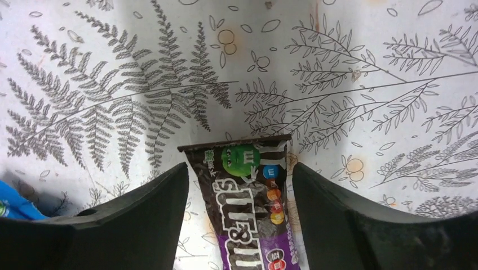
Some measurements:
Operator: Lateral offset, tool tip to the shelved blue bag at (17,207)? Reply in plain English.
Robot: The left-right offset of the shelved blue bag at (17,207) with respect to the end effector is 0.151 m to the left.
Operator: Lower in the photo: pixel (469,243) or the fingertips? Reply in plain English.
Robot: Pixel (469,243) is lower in the photo.
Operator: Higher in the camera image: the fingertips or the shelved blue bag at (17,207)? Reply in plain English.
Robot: The fingertips are higher in the camera image.
